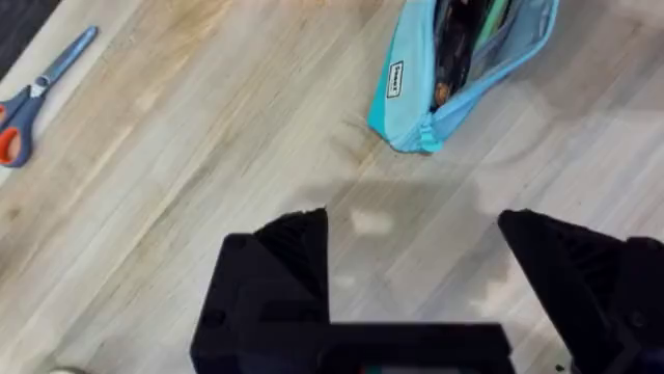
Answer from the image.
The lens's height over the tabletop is 15 in.
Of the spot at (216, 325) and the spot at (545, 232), the spot at (545, 232) is lower.
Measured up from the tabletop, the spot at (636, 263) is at 10 in.
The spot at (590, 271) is 10 in above the tabletop.
